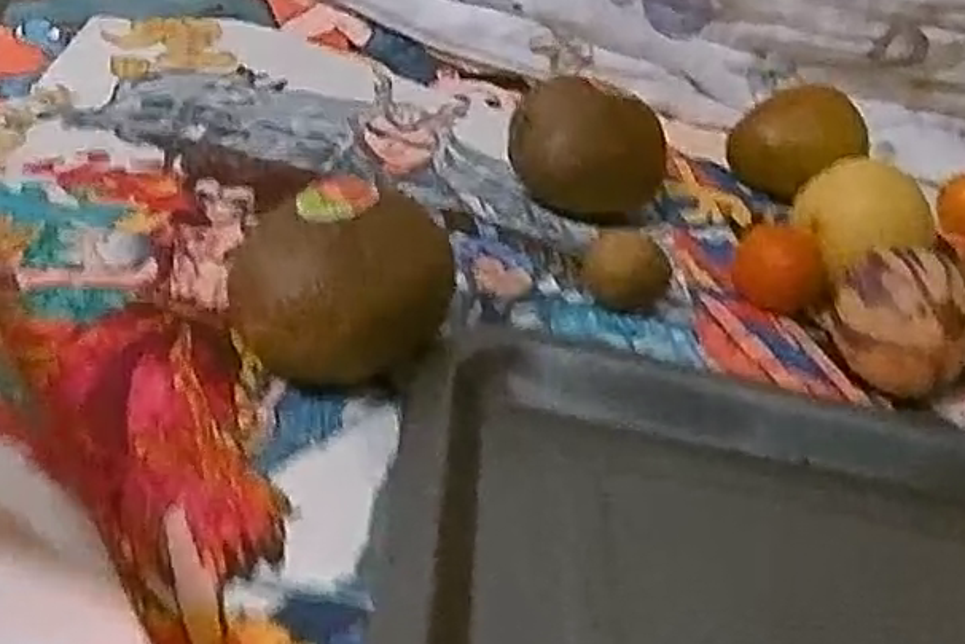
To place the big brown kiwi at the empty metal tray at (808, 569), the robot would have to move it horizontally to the right in the image.
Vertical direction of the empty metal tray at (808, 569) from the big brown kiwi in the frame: down
